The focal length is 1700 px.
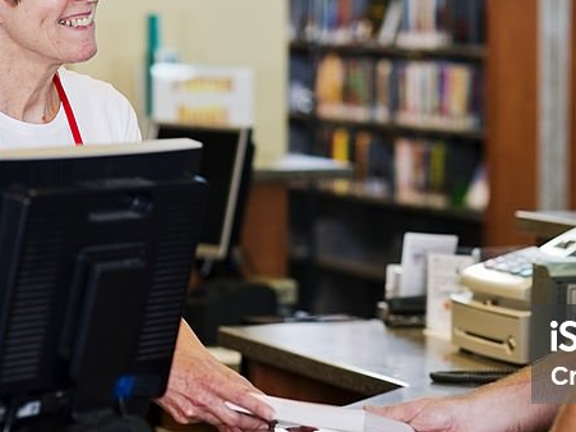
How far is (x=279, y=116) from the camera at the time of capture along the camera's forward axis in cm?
667

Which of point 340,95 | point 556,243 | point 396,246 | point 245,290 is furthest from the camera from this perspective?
point 340,95

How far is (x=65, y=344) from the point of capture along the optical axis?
70.3 inches

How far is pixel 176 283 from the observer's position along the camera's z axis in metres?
1.89

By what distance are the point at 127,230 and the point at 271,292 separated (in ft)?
11.6

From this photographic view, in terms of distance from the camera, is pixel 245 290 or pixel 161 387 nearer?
pixel 161 387

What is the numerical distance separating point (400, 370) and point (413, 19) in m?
6.10

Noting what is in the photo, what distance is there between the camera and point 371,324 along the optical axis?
368 cm

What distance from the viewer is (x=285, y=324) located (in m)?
3.70

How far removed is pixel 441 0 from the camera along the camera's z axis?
29.0 feet

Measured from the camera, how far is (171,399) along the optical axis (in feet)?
7.70

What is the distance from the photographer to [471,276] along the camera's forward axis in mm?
3275

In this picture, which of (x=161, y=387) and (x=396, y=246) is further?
(x=396, y=246)

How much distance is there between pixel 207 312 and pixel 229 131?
0.57m

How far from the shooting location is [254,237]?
645cm

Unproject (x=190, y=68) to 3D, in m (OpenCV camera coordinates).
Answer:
(-0.35, -0.53, 6.13)

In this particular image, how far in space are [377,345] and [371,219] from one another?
20.1 ft

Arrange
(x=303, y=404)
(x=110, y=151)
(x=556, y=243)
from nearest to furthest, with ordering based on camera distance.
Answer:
(x=110, y=151)
(x=303, y=404)
(x=556, y=243)

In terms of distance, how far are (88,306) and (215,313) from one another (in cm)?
338

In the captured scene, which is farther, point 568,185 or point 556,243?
point 568,185

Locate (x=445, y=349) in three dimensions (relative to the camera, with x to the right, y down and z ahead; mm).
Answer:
(310, 264, 3355)

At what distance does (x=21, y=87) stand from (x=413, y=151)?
6613 mm

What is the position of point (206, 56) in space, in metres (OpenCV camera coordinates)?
(-0.31, -0.60, 6.41)
